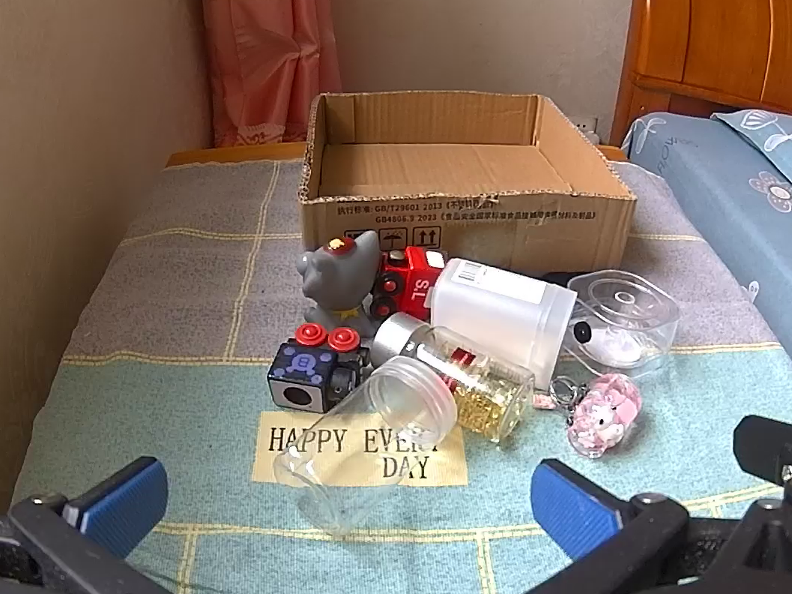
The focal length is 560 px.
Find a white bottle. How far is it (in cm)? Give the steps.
Location: (516, 319)
Edges: (430, 299), (562, 341)
Apparent size = √((562 − 430)² + (341 − 299)²) = 139 px
Real size ≈ 8.2 cm
Distance from the camera = focal length × real size ÷ apparent size = 560 × 8.2 ÷ 139 = 33.0 cm
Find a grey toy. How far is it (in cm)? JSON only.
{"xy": [338, 271], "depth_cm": 34.0}
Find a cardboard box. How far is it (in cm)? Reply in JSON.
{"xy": [558, 200], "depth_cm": 36.8}
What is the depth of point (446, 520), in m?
0.28
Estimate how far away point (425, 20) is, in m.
1.13
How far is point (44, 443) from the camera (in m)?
0.31
